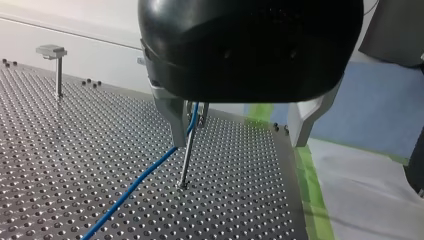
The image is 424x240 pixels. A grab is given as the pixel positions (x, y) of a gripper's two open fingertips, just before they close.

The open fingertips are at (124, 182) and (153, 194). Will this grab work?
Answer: Yes

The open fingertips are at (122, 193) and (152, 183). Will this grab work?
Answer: No

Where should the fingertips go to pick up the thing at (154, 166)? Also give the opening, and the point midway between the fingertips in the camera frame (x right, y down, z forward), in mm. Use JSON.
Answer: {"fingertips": [[134, 174], [157, 189]], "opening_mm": 48, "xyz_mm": [-104, 78, 454]}

